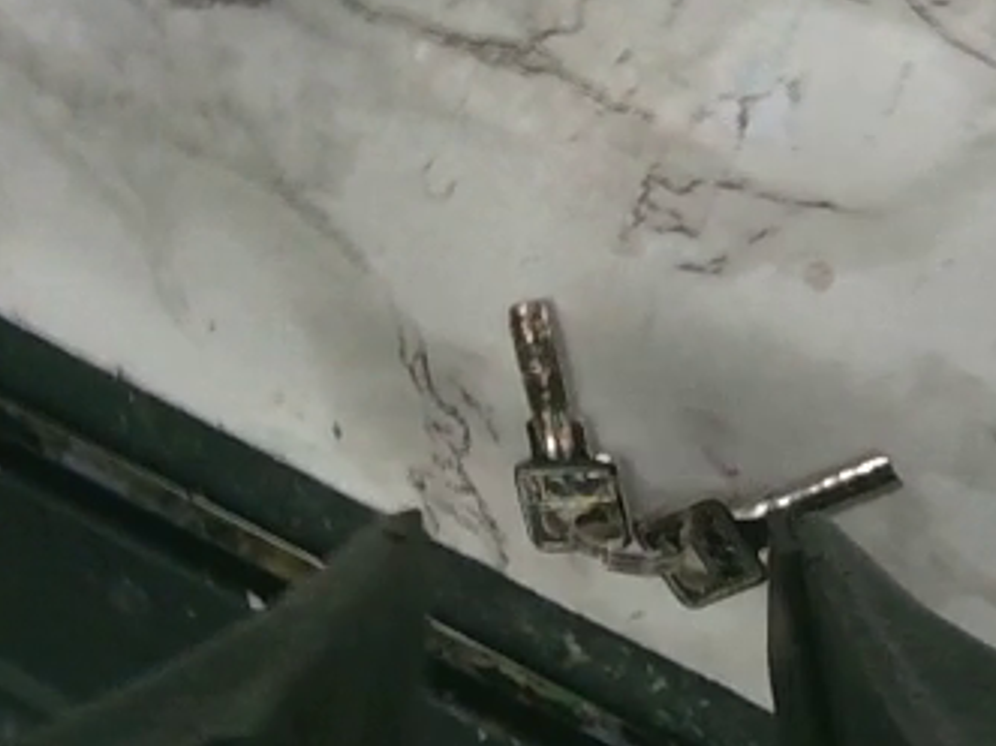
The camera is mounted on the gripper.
How far should the end effector advance along its axis to be level with the key seen at x=570, y=485?
Approx. 26 millimeters.
What's the left-right separation from the fingertips to the key seen at x=570, y=485?
Left by 7 millimeters.
